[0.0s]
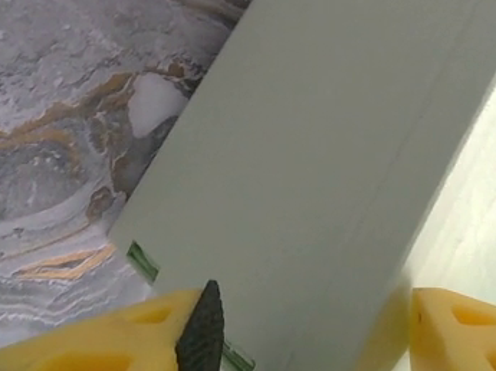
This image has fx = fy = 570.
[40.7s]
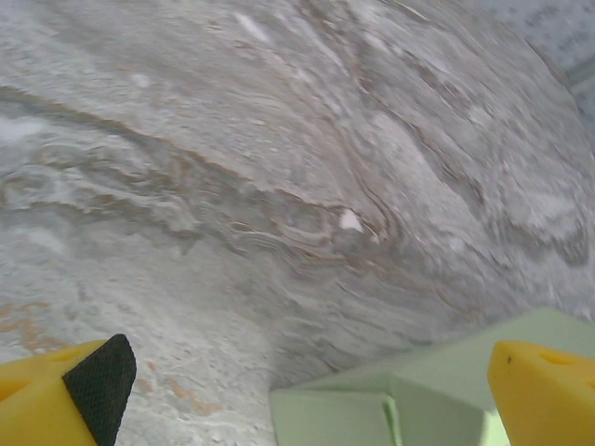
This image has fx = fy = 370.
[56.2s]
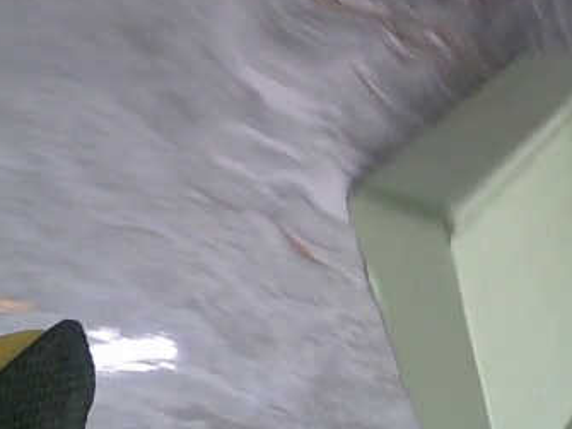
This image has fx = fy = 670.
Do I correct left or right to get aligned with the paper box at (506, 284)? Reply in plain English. With the gripper as reference, the paper box at (506, 284) sits to the right.
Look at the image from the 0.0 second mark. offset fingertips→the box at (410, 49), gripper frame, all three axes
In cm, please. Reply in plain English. The displacement from the fingertips to the box at (410, 49) in the end-effector frame is 2.0 centimetres right, 3.3 centimetres up and 4.0 centimetres forward.
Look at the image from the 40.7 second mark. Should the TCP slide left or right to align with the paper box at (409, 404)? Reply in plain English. With the gripper as reference, the paper box at (409, 404) sits to the right.
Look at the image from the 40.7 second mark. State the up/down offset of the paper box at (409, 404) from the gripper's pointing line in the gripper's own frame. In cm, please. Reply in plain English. Viewed through the wrist-mounted camera, the paper box at (409, 404) is displaced vertically from the gripper's boresight by 4.5 centimetres down.
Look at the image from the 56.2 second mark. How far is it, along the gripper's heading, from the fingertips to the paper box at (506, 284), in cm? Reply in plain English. The paper box at (506, 284) lies ahead of the gripper tips, along the gripper axis, by 11.1 centimetres.
